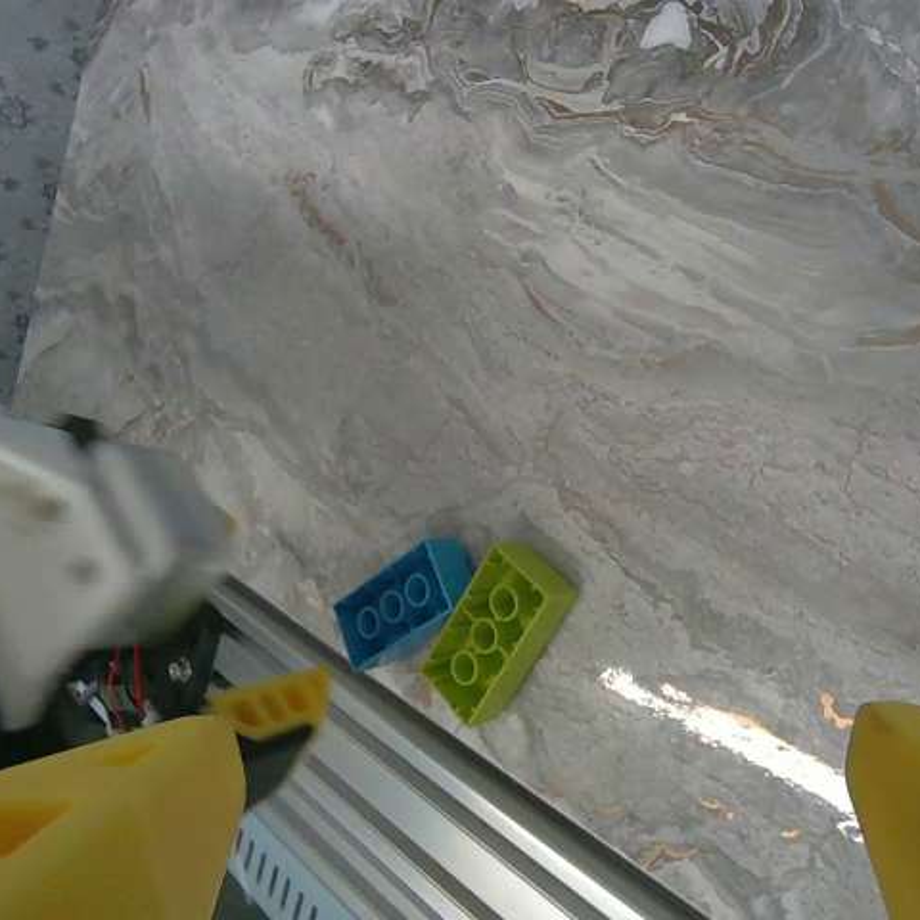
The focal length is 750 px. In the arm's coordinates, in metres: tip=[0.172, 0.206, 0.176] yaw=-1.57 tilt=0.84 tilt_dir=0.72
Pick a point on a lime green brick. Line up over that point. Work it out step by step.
Lime green brick: pixel (499, 631)
Spot straight below the gripper: (864, 641)
Error right in the picture: about -0.122 m
Error up in the picture: about 0.001 m
Picture right, in the arm's axes = (cos(yaw), sin(yaw)) = (cos(-1.57), sin(-1.57)) = (0.001, -1.000)
Picture up, in the arm's axes = (-sin(yaw), cos(yaw)) = (1.000, 0.001)
Move = error right * picture right + error up * picture up = -0.122 * (0.001, -1.000) + 0.001 * (1.000, 0.001) = (0.001, 0.122) m
Goal = tip + move = (0.172, 0.206) + (0.001, 0.122) = (0.173, 0.328) m
Distance to move = sqrt(0.001^2 + 0.122^2) = 0.122 m
Lined up before moving (within 0.02 m)? 0.122 >= 0.02, so no
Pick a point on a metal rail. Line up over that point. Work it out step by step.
Metal rail: pixel (436, 815)
Spot straight below the gripper: (864, 641)
Error right in the picture: about -0.179 m
Error up in the picture: about -0.079 m
Picture right, in the arm's axes = (cos(yaw), sin(yaw)) = (cos(-1.57), sin(-1.57)) = (0.001, -1.000)
Picture up, in the arm's axes = (-sin(yaw), cos(yaw)) = (1.000, 0.001)
Move = error right * picture right + error up * picture up = -0.179 * (0.001, -1.000) + (-0.079) * (1.000, 0.001) = (-0.079, 0.179) m
Goal = tip + move = (0.172, 0.206) + (-0.079, 0.179) = (0.093, 0.385) m
Distance to move = sqrt((-0.079)^2 + 0.179^2) = 0.196 m
Lined up before moving (within 0.02 m)? 0.196 >= 0.02, so no
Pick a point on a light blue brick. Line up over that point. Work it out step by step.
Light blue brick: pixel (403, 598)
Spot straight below the gripper: (864, 641)
Error right in the picture: about -0.171 m
Error up in the picture: about 0.013 m
Picture right, in the arm's axes = (cos(yaw), sin(yaw)) = (cos(-1.57), sin(-1.57)) = (0.001, -1.000)
Picture up, in the arm's axes = (-sin(yaw), cos(yaw)) = (1.000, 0.001)
Move = error right * picture right + error up * picture up = -0.171 * (0.001, -1.000) + 0.013 * (1.000, 0.001) = (0.013, 0.171) m
Goal = tip + move = (0.172, 0.206) + (0.013, 0.171) = (0.185, 0.377) m
Distance to move = sqrt(0.013^2 + 0.171^2) = 0.171 m
Lined up before moving (within 0.02 m)? 0.171 >= 0.02, so no
